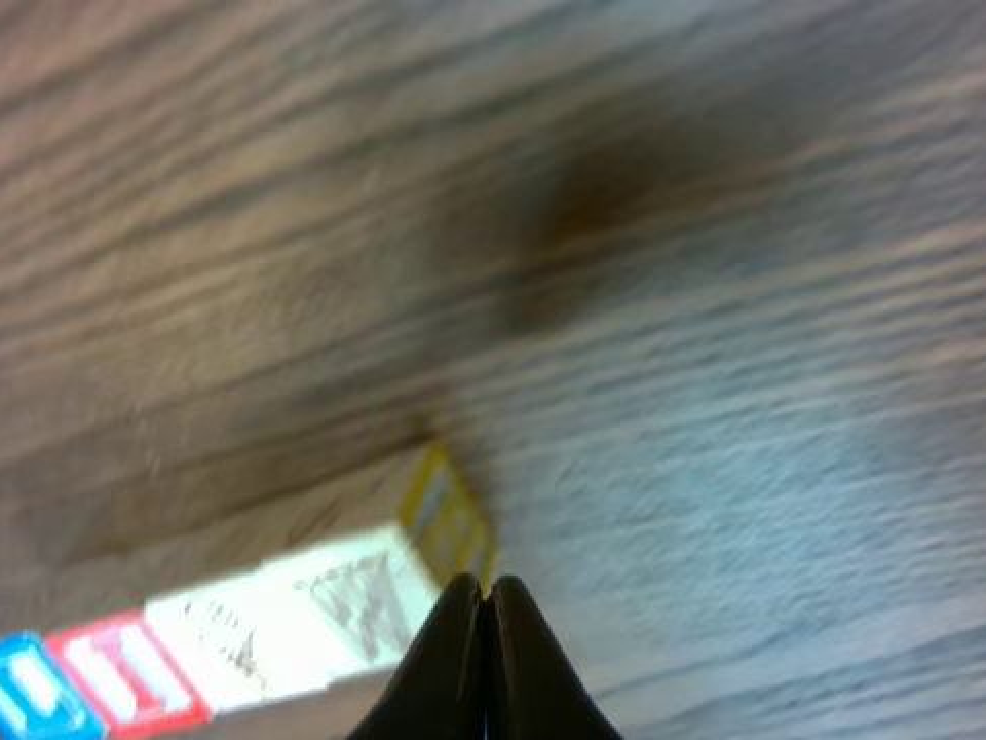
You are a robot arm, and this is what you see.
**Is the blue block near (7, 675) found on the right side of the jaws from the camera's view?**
No.

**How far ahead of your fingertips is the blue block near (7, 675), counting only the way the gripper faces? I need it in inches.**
About 1.3 inches.

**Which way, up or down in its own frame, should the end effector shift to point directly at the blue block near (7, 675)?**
Down.

